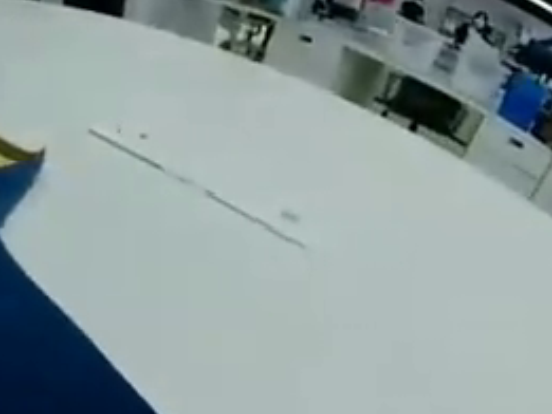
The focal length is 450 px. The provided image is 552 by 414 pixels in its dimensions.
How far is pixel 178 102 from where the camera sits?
656 mm

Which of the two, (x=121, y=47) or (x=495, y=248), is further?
(x=121, y=47)

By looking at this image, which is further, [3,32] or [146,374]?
[3,32]

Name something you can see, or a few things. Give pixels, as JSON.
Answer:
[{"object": "blue panel", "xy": [34, 402]}]

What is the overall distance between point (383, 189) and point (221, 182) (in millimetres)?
241

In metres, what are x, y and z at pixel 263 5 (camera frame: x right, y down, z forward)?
(-0.056, -1.187, 2.424)

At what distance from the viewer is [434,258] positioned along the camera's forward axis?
479 mm

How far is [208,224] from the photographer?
397 mm

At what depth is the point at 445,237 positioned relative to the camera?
0.536 m

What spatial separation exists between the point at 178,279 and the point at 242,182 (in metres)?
0.186

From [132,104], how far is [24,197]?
281 mm

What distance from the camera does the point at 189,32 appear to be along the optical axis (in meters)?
3.226

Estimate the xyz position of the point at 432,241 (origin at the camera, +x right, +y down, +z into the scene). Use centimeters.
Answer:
(18.7, 3.6, 51.2)

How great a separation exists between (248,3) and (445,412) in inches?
101.61

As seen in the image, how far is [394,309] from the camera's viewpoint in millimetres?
371

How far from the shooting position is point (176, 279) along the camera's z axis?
32.0 centimetres

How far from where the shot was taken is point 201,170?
482 millimetres
